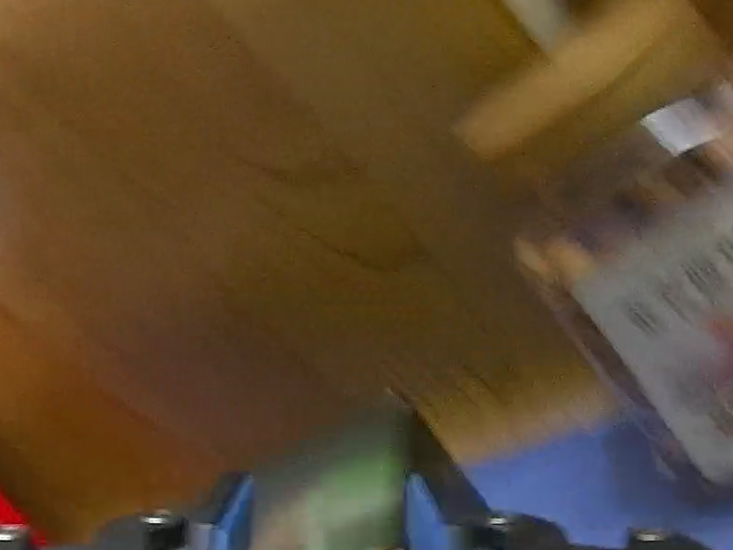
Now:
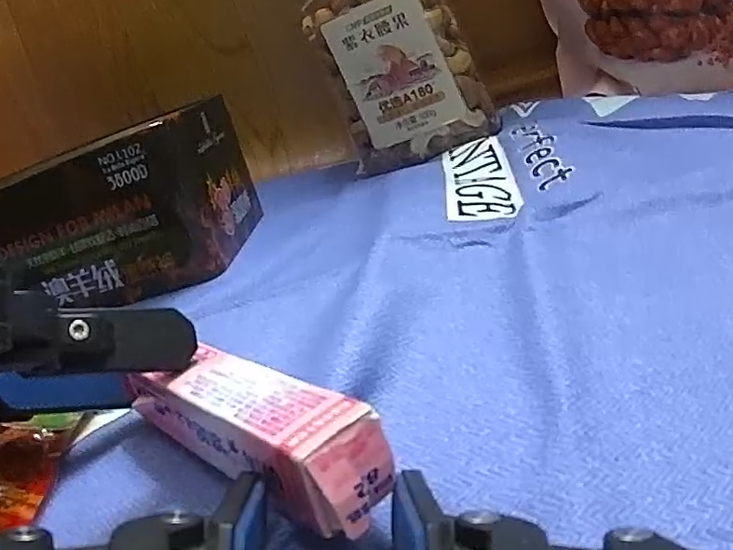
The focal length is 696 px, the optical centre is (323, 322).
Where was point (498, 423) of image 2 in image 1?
out of view
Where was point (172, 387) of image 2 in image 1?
out of view
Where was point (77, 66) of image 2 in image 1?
[162, 333]
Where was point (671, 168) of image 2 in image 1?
out of view
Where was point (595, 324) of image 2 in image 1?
out of view
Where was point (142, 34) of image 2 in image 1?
[242, 272]
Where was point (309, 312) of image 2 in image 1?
out of view
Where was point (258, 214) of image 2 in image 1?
out of view
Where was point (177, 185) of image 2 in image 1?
out of view
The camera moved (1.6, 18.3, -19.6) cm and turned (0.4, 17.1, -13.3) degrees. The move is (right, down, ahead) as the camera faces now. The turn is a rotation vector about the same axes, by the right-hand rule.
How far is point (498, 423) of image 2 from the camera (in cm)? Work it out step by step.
Match in image 1: out of view, so can't triangulate
Depth by eye ~ 17.6 cm
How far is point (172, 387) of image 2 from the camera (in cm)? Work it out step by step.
Match in image 1: out of view, so can't triangulate
Depth by eye ~ 17.7 cm
